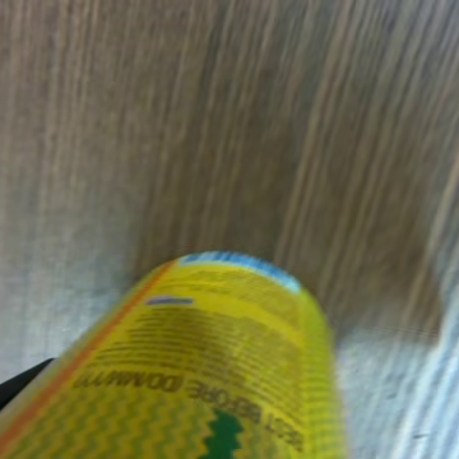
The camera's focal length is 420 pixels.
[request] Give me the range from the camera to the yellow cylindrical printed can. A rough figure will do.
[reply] approximately 0.06 m
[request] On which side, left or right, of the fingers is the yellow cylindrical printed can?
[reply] left
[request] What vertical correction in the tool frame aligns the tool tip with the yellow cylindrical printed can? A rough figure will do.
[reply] 0.02 m up
